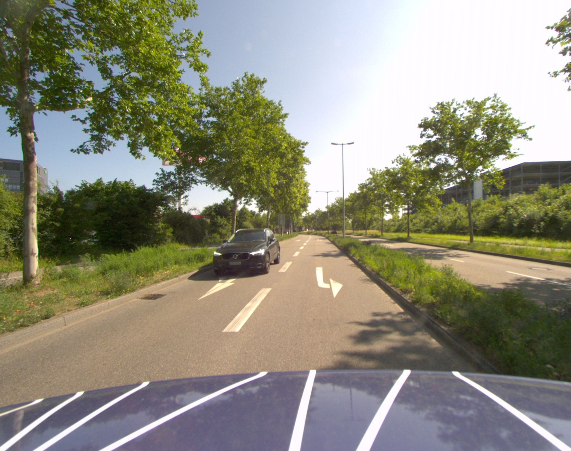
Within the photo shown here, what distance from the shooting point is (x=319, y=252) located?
19270mm

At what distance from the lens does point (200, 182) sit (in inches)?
874

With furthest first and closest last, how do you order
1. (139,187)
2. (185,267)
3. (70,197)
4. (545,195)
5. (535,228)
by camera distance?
(545,195)
(535,228)
(139,187)
(70,197)
(185,267)

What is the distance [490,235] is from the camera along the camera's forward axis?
3381 centimetres

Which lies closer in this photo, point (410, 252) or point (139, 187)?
point (410, 252)

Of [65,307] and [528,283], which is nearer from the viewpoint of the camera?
[65,307]

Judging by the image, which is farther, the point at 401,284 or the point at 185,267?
the point at 185,267

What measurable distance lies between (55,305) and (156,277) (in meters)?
3.46

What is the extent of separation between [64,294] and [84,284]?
1.01 metres

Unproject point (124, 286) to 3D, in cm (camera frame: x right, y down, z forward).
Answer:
(-370, 143, 692)

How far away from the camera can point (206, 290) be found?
8.38 metres

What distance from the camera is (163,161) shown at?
28.8 feet

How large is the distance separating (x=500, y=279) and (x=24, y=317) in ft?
39.9

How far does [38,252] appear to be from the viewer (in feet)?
47.4

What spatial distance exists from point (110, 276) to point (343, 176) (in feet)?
74.6

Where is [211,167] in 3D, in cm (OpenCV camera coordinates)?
(-457, -366, 1838)

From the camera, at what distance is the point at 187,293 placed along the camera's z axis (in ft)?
26.3

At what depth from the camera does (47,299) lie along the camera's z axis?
6774mm

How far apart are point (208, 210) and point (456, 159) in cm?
3430

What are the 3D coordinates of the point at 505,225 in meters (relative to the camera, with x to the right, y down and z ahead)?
(27.07, -0.04, 31.42)

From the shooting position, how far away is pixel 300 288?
7895 mm

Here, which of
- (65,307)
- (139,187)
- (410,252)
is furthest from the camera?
(139,187)

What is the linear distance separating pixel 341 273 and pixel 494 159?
16266 mm
